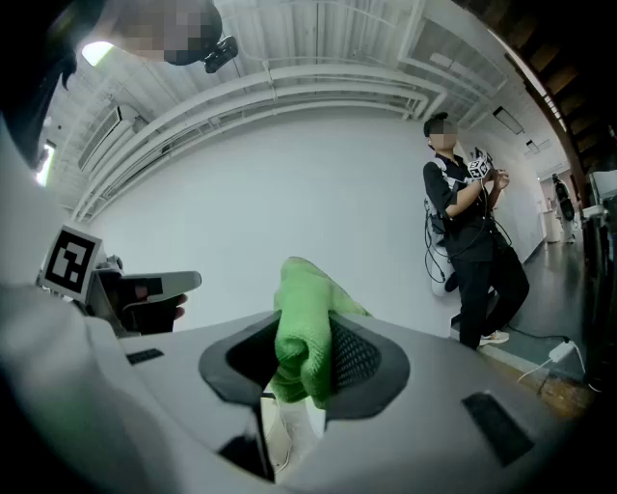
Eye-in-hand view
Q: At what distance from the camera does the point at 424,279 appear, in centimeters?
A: around 94.6cm
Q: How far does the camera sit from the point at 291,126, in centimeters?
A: around 122.5cm
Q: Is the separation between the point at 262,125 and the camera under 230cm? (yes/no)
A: yes
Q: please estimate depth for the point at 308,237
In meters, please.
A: around 1.040m
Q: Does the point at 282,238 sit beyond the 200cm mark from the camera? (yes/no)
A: no
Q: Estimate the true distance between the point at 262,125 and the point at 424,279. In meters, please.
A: around 2.072m
